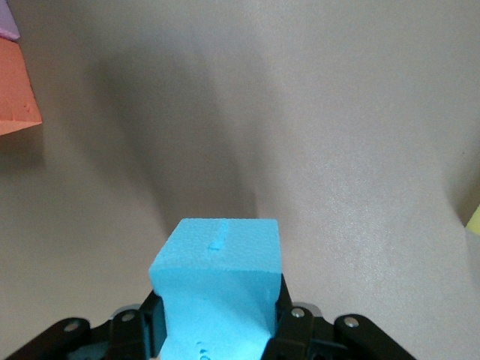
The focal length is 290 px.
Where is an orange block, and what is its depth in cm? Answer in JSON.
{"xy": [19, 109], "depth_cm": 20.9}
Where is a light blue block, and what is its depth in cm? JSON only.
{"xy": [215, 273], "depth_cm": 12.3}
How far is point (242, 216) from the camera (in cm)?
22.0
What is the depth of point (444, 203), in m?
0.203
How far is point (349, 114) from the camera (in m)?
0.201
